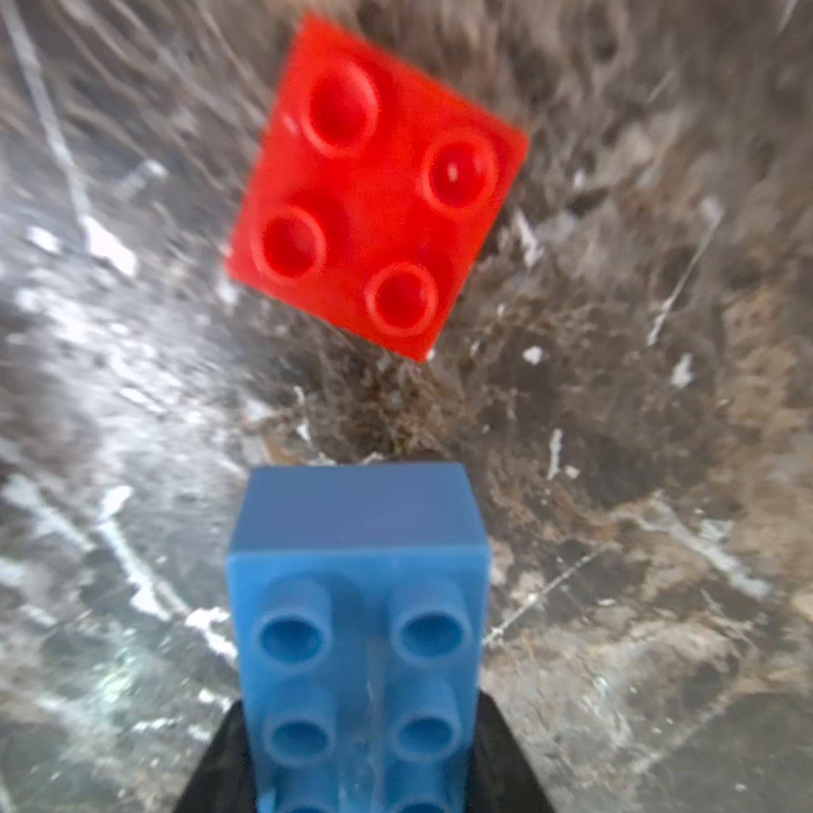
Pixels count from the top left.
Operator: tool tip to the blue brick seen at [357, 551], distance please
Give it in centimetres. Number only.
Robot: 4.6
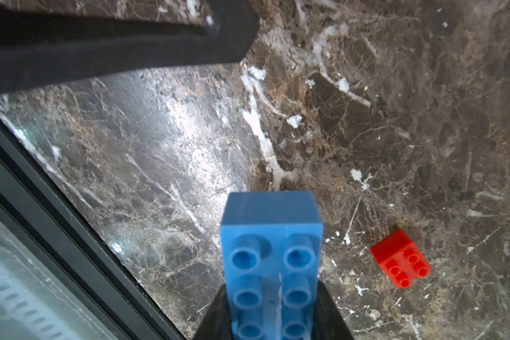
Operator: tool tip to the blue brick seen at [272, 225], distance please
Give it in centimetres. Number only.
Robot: 4.5
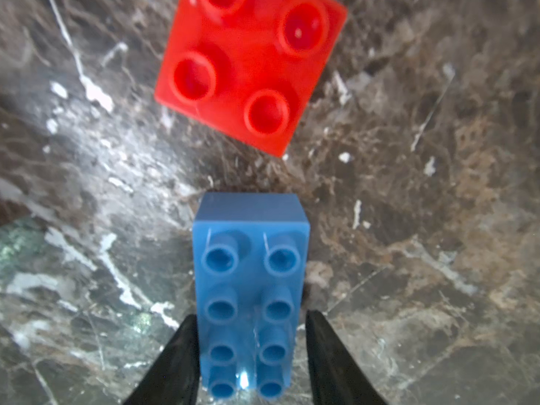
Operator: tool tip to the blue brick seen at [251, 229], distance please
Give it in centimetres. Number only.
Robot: 4.9
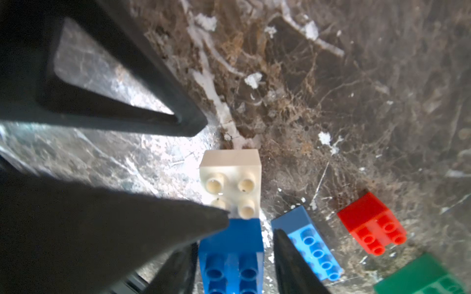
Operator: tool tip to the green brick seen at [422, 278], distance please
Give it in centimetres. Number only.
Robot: 19.9
